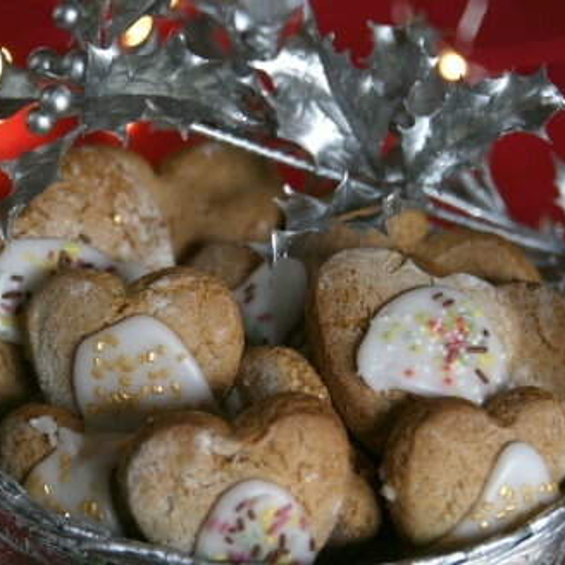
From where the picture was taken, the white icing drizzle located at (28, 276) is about 493 millimetres away.
